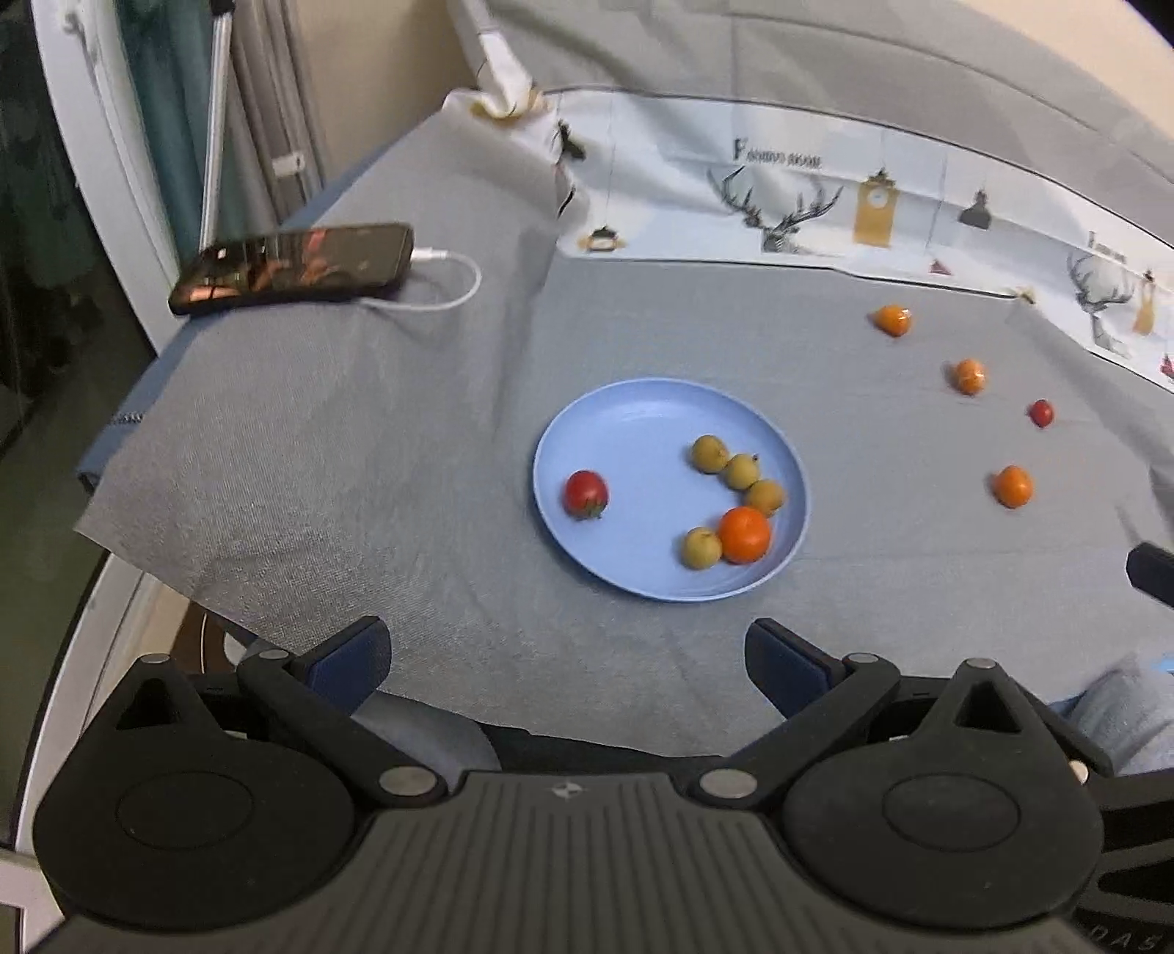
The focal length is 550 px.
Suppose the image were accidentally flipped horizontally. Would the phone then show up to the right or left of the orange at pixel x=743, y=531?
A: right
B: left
A
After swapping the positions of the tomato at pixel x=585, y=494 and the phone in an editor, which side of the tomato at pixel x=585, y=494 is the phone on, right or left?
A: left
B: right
B
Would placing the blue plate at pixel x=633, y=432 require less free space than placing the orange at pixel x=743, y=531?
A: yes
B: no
B
